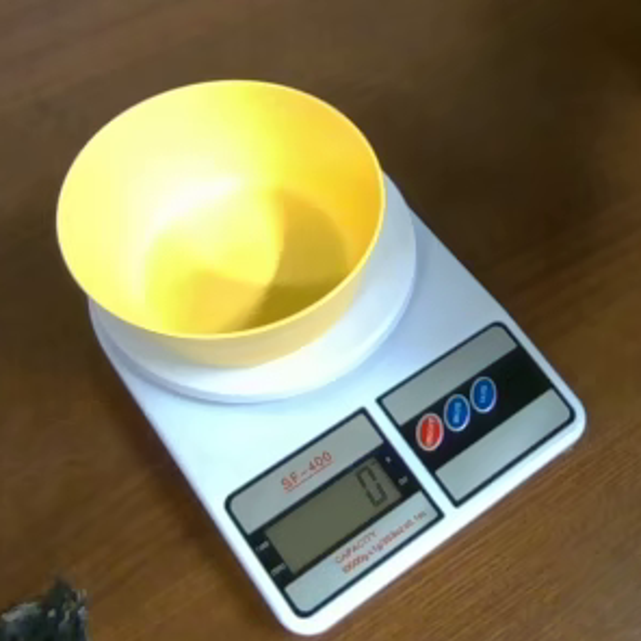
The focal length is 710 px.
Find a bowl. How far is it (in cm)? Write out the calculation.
Pixel: (221, 187)
Edge pixels: (155, 332), (293, 90)
Apparent size = sqrt((293 - 155)^2 + (332 - 90)^2) = 279 px
True size ≈ 11.3 cm
Depth = focal length * true size / apparent size = 710 * 11.3 / 279 = 28.8 cm
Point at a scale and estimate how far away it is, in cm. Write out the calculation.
Pixel: (351, 445)
Edge pixels: (188, 479), (476, 283)
Apparent size = sqrt((476 - 188)^2 + (479 - 283)^2) = 348 px
True size ≈ 15.1 cm
Depth = focal length * true size / apparent size = 710 * 15.1 / 348 = 30.8 cm
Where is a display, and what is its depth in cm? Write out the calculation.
Pixel: (362, 494)
Edge pixels: (278, 553), (386, 477)
Apparent size = sqrt((386 - 278)^2 + (553 - 477)^2) = 132 px
True size ≈ 5.1 cm
Depth = focal length * true size / apparent size = 710 * 5.1 / 132 = 27.4 cm
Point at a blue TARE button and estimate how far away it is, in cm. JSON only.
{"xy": [481, 390], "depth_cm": 30.3}
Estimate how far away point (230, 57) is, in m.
0.415
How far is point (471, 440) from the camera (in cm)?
29.5
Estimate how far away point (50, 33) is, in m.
0.418
